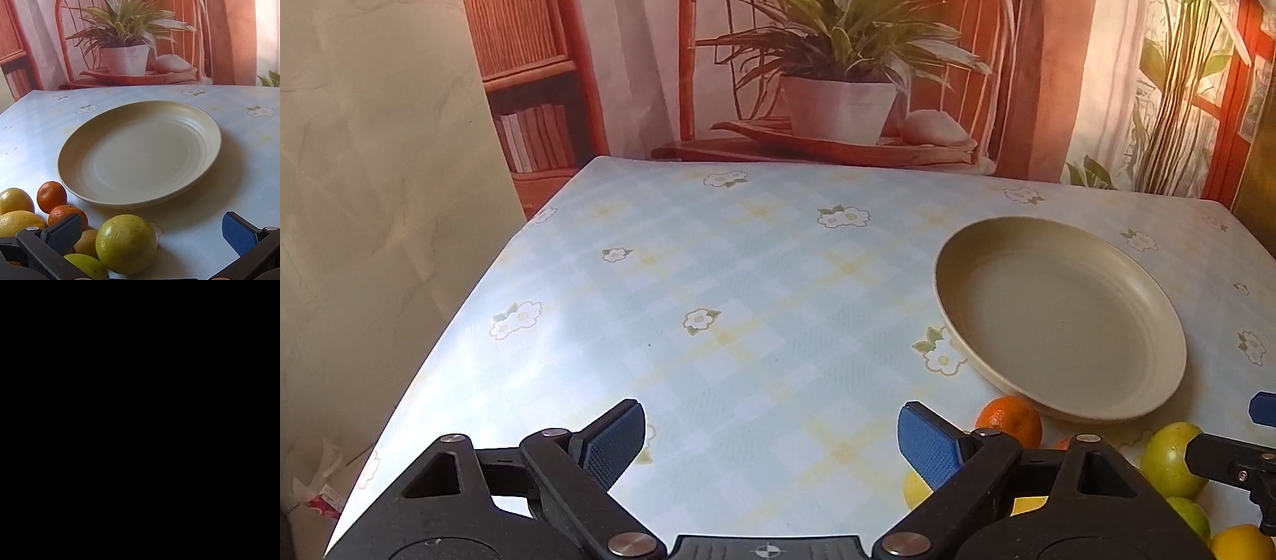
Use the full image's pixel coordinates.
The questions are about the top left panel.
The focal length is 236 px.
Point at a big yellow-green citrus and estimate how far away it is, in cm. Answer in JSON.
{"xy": [125, 243], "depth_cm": 15.7}
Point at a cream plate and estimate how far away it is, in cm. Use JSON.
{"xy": [138, 160], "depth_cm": 28.0}
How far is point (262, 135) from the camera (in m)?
0.284
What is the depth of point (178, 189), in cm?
20.2
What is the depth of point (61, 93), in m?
0.531
